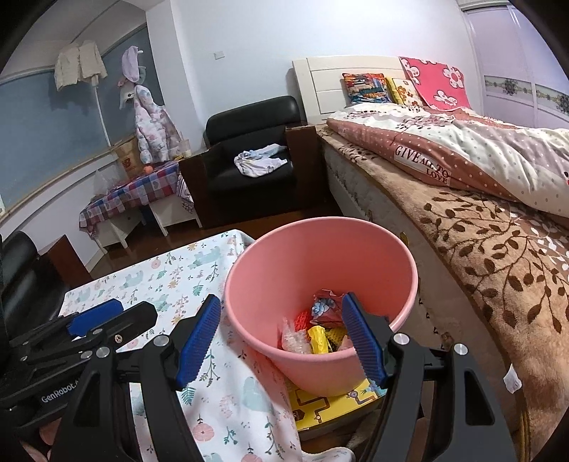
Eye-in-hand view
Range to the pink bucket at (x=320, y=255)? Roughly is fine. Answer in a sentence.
The estimated depth of the pink bucket at (x=320, y=255) from the camera is 35cm.

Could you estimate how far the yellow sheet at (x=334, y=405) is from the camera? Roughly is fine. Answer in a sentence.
Along the camera's viewing axis, the yellow sheet at (x=334, y=405) is 29cm out.

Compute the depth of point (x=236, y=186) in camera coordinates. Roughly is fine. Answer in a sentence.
The distance from the camera to point (x=236, y=186) is 131cm.

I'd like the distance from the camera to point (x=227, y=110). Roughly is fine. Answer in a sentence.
Point (x=227, y=110) lies at roughly 167cm from the camera.

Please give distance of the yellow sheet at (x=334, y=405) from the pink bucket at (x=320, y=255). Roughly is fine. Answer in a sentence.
The distance separating the yellow sheet at (x=334, y=405) and the pink bucket at (x=320, y=255) is roughly 27cm.

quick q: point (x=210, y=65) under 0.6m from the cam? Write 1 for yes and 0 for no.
0

